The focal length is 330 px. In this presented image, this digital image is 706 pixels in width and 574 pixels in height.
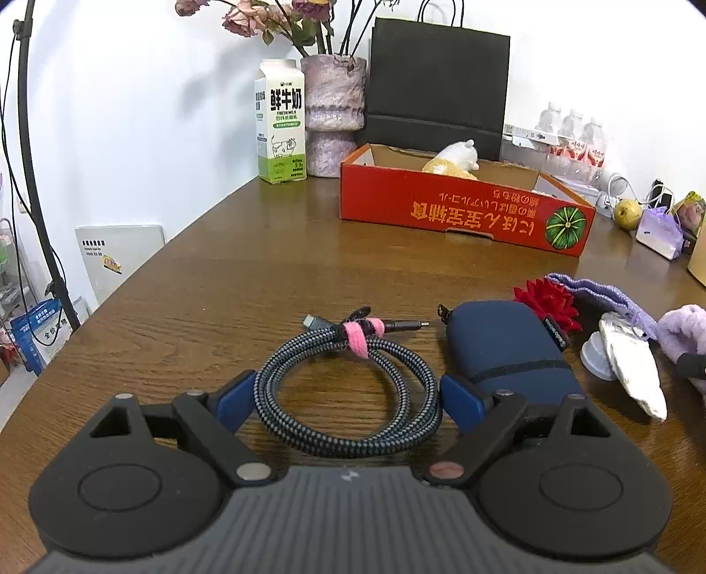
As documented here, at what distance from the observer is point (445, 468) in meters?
0.061

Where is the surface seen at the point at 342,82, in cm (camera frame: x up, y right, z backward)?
(37.2, -1.6, -49.2)

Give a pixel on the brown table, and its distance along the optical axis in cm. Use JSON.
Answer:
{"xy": [265, 265], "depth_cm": 30.0}

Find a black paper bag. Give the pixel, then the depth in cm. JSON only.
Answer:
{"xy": [437, 84], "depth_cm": 48.7}

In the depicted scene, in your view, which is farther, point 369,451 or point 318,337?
point 318,337

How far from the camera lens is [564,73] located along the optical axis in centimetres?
50.0

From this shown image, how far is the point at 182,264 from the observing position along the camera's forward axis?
300 mm

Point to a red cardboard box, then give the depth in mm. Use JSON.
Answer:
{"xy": [463, 212], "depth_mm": 362}

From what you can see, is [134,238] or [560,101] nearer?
[560,101]

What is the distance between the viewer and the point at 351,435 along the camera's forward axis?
6.06 inches

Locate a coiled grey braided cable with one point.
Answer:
[349, 389]

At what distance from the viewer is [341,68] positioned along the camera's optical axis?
18.78 inches

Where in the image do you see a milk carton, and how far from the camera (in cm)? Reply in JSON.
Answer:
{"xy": [281, 122], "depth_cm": 50.6}

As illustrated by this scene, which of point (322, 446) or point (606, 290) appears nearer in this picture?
point (322, 446)

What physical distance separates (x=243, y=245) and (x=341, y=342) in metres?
0.209

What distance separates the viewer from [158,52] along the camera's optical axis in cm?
54.6

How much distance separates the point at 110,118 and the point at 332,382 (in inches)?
38.20

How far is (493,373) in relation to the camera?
0.515 ft

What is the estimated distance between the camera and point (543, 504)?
44 mm

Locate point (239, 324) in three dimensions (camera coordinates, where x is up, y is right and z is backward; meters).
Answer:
(-0.021, -0.080, -0.226)

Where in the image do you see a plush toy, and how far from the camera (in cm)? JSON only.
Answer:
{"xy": [455, 159], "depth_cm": 47.3}

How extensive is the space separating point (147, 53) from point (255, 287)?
2.623 feet

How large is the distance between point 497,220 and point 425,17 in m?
0.507
